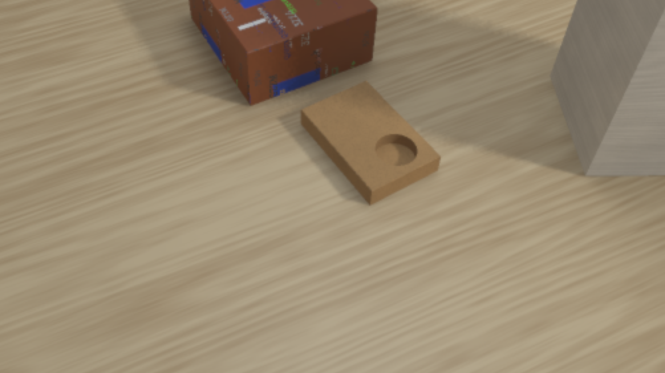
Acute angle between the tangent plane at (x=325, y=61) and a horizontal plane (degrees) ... 90
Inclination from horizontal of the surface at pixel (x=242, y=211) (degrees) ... 0
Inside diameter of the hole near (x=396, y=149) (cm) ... 2.7
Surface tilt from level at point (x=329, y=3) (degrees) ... 0
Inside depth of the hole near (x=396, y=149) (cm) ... 0.9
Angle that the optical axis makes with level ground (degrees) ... 52
